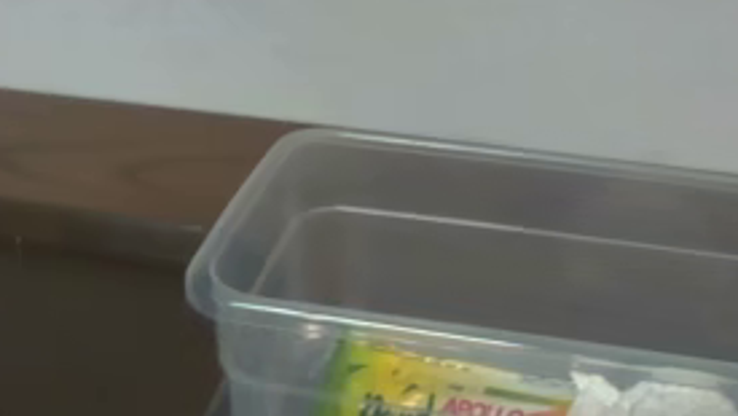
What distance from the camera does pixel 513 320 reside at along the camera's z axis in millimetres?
374

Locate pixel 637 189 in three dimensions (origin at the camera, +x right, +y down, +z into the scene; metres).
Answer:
(0.107, -0.007, 0.341)

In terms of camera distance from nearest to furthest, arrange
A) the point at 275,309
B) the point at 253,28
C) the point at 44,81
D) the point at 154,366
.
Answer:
the point at 275,309
the point at 154,366
the point at 253,28
the point at 44,81

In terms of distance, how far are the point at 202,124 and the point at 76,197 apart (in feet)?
0.416

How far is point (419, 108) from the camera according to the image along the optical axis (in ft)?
2.020

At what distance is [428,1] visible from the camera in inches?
22.99

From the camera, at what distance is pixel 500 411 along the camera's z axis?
0.258m

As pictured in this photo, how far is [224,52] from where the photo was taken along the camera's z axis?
624mm

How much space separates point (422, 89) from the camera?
2.000ft

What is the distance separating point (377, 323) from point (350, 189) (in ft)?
0.387

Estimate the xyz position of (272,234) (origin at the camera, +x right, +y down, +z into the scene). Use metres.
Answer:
(-0.034, 0.010, 0.317)

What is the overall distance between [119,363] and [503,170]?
0.183 m

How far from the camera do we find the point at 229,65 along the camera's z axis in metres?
0.628

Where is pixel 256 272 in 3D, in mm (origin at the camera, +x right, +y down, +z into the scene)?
(-37, 22, 296)

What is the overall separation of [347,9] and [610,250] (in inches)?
12.07

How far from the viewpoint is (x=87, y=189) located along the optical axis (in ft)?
1.734

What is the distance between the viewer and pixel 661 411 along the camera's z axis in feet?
0.804

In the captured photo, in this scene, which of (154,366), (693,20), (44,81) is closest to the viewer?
(154,366)

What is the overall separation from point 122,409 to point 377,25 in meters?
0.336

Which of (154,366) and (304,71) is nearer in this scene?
(154,366)

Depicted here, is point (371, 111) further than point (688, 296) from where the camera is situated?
Yes

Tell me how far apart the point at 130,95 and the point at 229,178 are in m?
0.148

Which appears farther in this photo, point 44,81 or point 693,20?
point 44,81
